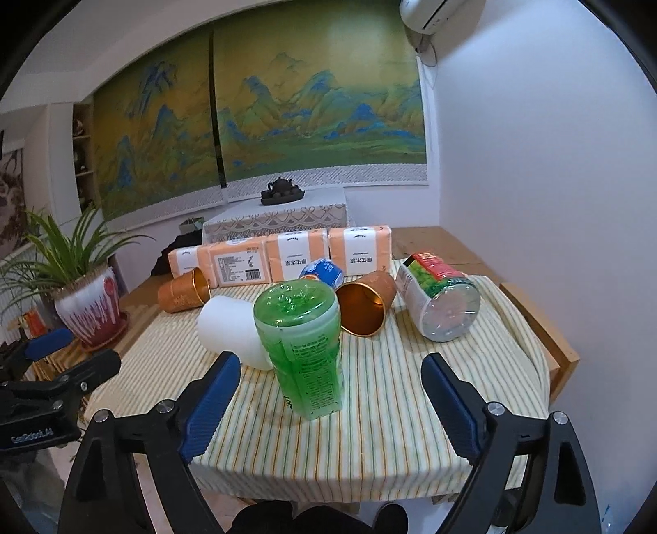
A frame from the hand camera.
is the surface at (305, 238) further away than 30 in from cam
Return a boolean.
false
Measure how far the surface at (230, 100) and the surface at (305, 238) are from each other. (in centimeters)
approximately 167.6 cm
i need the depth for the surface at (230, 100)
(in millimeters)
approximately 1358 mm
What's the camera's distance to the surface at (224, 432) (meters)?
approximately 0.201 m
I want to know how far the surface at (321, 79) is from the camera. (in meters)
approximately 1.309 m
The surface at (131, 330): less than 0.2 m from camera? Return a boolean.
false
